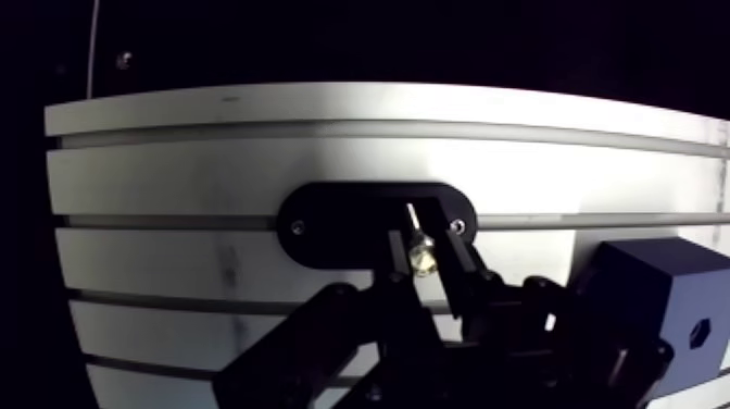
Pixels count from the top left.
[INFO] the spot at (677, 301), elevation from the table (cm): 7.0
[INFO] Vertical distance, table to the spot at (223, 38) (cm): 0.0
